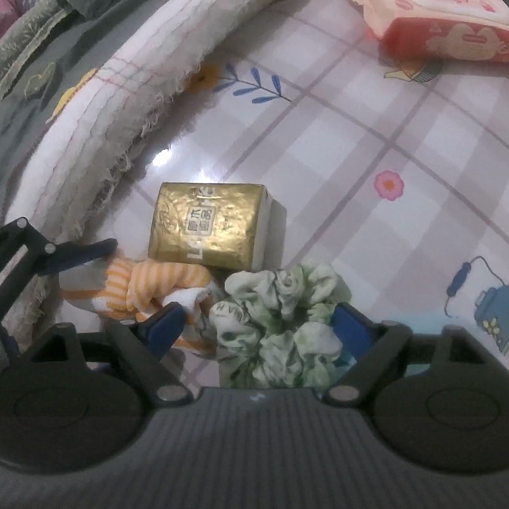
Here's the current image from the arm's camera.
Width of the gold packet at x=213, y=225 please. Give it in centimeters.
5 cm
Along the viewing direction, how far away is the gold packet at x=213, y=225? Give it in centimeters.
17 cm
